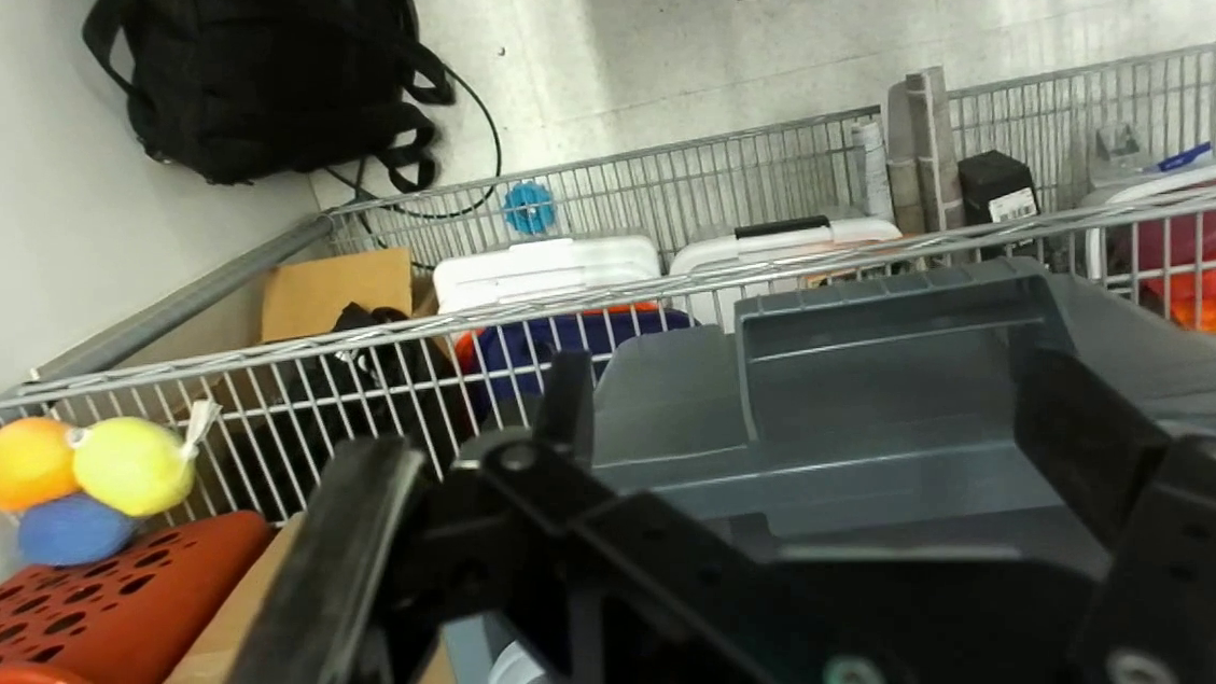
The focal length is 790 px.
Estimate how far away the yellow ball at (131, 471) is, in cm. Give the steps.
True size ≈ 6.7 cm
Endpoints: (113, 508), (154, 425)
Size in the image = √((154 − 113)² + (508 − 425)²) = 93 px
Distance from the camera = focal length × true size ÷ size in the image = 790 × 6.7 ÷ 93 = 56.9 cm
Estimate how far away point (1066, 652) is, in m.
0.076
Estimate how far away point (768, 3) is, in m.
1.124
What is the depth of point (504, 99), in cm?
120.2
